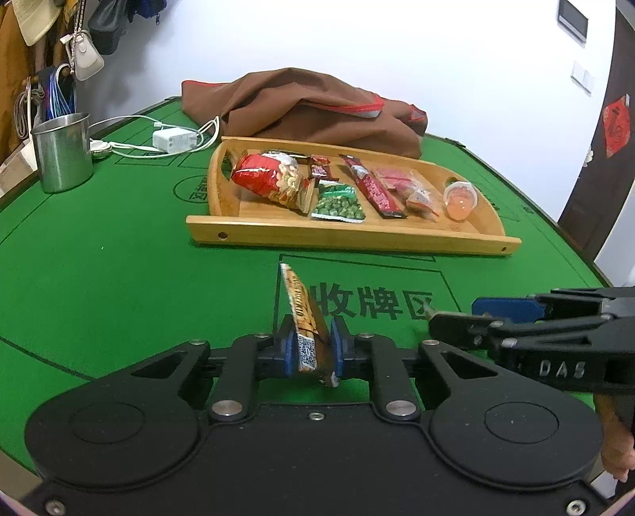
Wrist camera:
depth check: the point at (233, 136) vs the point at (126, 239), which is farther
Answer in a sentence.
It's the point at (233, 136).

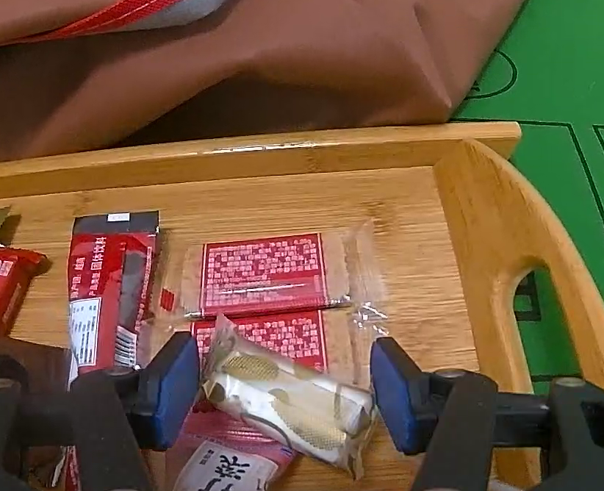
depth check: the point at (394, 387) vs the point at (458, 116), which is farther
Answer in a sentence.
It's the point at (458, 116).

